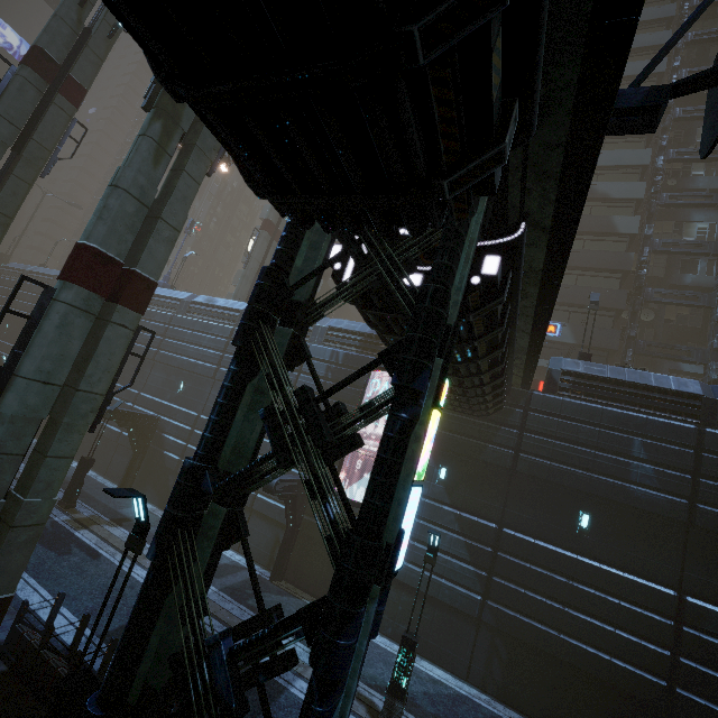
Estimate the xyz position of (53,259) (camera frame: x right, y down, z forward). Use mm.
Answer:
(-58917, -19135, 69188)

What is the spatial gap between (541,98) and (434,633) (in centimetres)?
1792

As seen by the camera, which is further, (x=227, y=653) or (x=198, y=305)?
(x=198, y=305)

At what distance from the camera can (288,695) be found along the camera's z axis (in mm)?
10531

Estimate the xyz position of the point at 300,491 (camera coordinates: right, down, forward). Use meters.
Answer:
(-2.85, 6.44, 17.39)

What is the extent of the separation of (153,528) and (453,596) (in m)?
15.1

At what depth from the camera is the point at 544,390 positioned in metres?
16.3

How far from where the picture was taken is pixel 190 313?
26.6 metres

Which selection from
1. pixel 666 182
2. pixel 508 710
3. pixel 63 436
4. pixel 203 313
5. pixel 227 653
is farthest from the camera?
pixel 666 182

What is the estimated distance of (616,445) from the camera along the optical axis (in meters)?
14.4

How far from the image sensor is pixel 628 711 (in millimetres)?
12203

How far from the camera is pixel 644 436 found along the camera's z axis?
14.3 metres

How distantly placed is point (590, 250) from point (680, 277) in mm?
6954

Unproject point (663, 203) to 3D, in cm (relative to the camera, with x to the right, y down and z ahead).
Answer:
(2272, -1159, 2678)

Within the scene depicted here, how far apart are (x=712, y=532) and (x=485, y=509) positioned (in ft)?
25.0

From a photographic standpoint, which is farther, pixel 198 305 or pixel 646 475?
pixel 198 305

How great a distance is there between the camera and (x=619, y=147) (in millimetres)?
28469

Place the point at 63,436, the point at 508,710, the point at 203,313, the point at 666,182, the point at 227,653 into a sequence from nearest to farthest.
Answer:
the point at 227,653, the point at 63,436, the point at 508,710, the point at 203,313, the point at 666,182

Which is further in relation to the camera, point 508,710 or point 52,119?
point 52,119

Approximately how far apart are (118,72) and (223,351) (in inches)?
3667

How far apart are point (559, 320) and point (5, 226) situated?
3191 cm

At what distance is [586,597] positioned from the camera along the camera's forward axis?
525 inches

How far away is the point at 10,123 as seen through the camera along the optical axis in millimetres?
15148
